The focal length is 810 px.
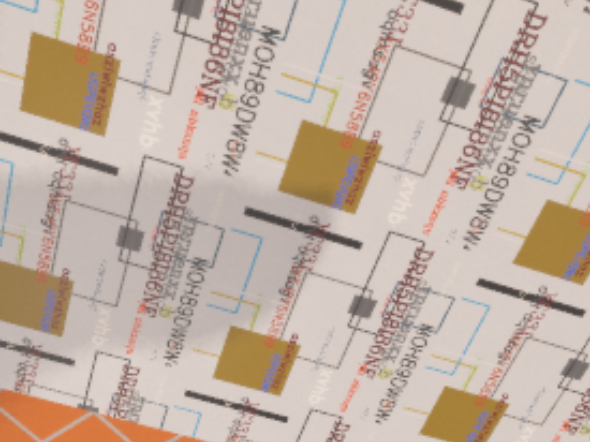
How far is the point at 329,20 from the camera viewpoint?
0.163 metres

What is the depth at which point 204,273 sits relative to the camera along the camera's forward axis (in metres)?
0.194

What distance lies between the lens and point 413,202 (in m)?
0.181

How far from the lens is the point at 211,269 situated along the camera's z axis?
193 millimetres

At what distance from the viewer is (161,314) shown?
20.0 cm

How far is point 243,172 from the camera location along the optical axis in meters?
0.180

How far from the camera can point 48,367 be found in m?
0.210
